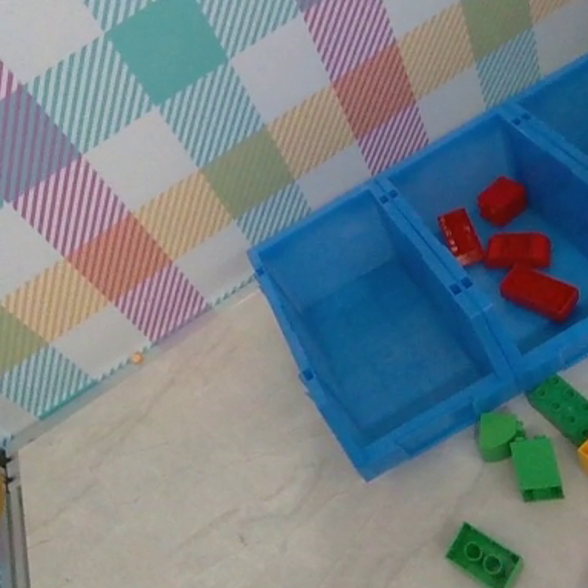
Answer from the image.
Q1. Is the list [the green lego located at (482,556), the green brick located at (571,413)] already sorted by image x from smallest to largest, with x growing rightward?
A1. Yes.

Q2. In the camera's image, would moving the green lego located at (482,556) straight to the right head it toward the green brick located at (571,413)?
A2. Yes.

Q3. Where should a text box go to avoid covering the red lego located at (530,287), left or right?
A3. Left.

